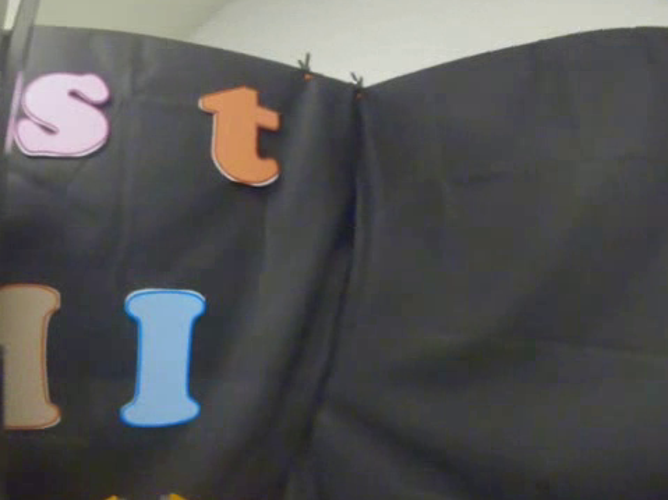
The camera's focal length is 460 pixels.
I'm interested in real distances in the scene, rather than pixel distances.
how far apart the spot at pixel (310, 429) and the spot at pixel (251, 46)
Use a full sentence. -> The actual distance between the spot at pixel (310, 429) and the spot at pixel (251, 46) is close to 59.8 in.
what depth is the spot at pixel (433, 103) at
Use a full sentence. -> The camera depth at the spot at pixel (433, 103) is 36.5 in.
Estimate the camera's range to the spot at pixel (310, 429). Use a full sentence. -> The distance between the lens and the spot at pixel (310, 429) is 37.7 in.
